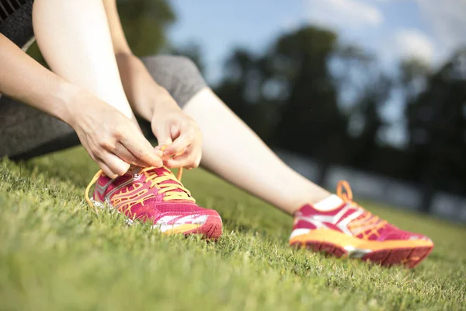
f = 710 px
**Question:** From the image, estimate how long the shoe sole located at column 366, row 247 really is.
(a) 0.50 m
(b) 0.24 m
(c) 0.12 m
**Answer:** (b) 0.24 m

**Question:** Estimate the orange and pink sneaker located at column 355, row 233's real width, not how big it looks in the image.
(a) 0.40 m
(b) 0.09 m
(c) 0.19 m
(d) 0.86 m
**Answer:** (b) 0.09 m

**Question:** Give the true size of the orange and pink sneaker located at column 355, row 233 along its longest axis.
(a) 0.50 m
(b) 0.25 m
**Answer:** (b) 0.25 m

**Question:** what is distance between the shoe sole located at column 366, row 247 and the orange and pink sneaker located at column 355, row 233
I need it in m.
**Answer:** 0.03 m

